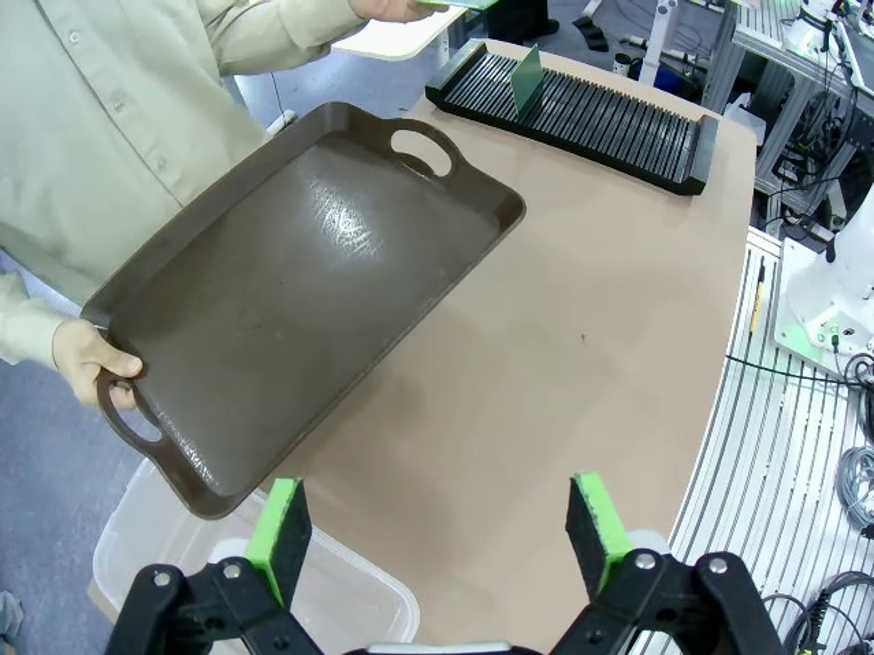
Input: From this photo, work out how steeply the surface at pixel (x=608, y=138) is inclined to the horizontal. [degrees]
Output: 1°.
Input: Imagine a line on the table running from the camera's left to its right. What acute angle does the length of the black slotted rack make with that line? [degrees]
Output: 27°.
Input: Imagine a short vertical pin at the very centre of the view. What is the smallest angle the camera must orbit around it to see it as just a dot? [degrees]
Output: 27°.
